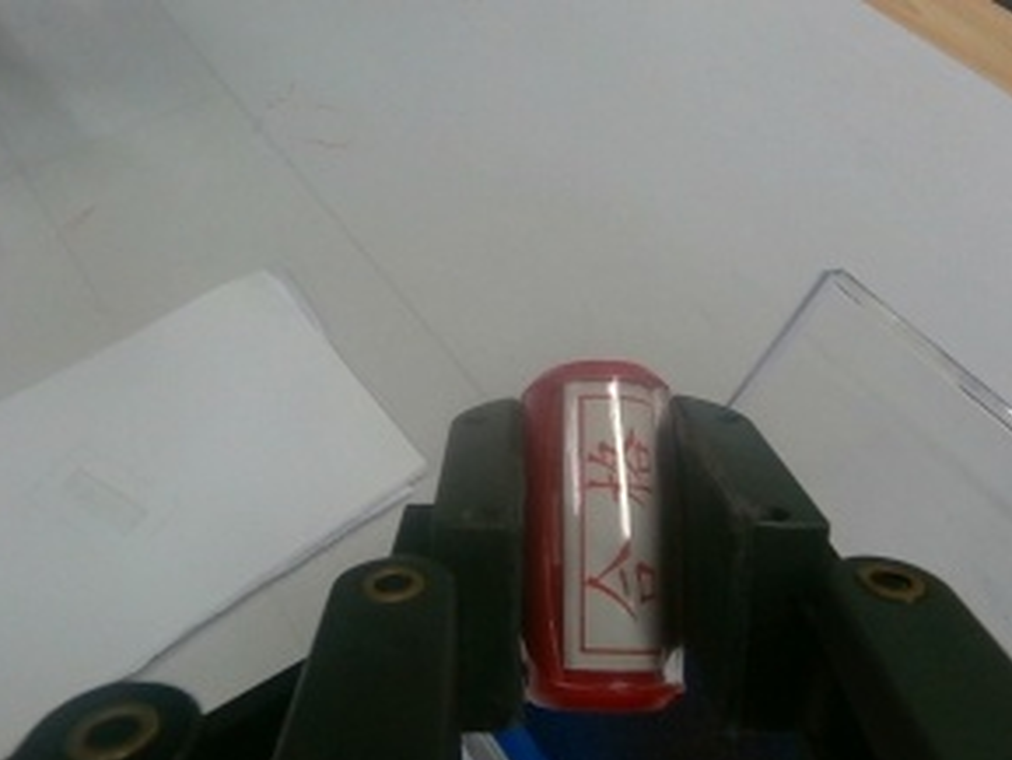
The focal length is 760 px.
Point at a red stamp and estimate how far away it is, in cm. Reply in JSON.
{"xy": [597, 534], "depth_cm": 9.3}
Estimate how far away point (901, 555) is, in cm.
23.6
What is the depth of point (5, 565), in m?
0.222
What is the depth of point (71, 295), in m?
0.277
